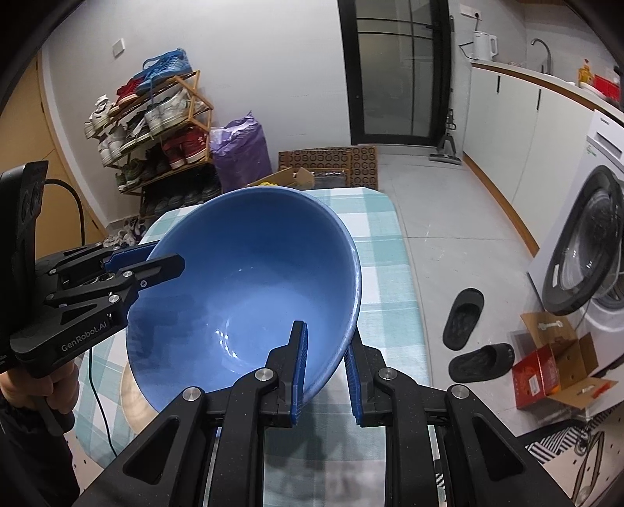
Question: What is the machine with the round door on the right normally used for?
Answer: It is normally used for washing clothes.

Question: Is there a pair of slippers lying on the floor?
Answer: Yes, a pair of slippers is lying on the tiled floor.

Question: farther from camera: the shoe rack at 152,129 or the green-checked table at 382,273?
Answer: the shoe rack

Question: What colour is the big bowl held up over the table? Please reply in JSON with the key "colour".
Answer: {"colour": "blue"}

